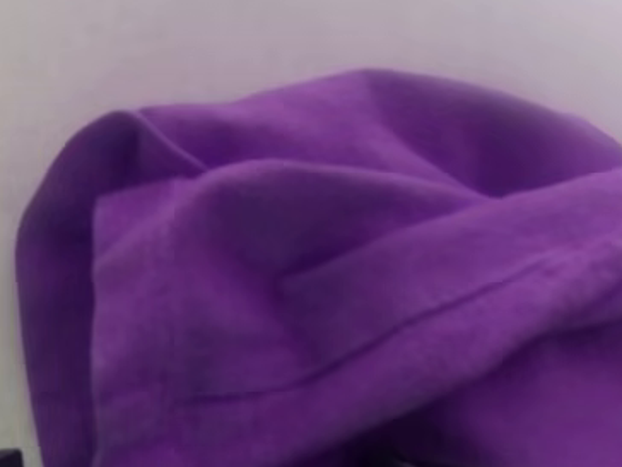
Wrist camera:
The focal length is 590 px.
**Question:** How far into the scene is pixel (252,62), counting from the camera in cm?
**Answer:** 14 cm.

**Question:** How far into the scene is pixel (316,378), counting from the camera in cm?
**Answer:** 9 cm.

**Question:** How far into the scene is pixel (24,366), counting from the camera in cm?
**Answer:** 11 cm.

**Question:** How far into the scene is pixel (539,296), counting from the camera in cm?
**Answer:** 10 cm.

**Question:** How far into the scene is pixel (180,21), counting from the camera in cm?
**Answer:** 14 cm.

